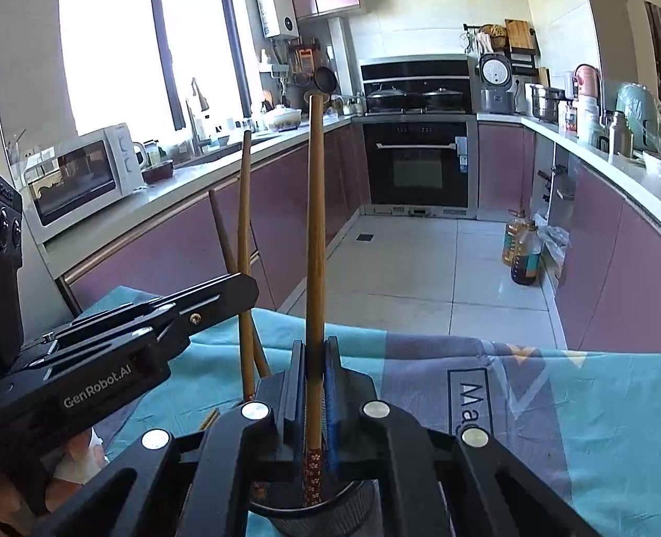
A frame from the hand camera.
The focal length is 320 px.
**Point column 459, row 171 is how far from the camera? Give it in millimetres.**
Approx. 2107 mm.

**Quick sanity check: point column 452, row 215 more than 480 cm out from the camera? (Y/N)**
N.

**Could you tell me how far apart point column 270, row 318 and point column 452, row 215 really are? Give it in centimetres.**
Approx. 222.3 cm.

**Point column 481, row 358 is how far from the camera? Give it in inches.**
Approx. 11.1 in.

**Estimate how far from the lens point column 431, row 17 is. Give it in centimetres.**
Approx. 194.9 cm.

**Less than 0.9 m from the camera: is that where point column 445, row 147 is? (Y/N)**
N.

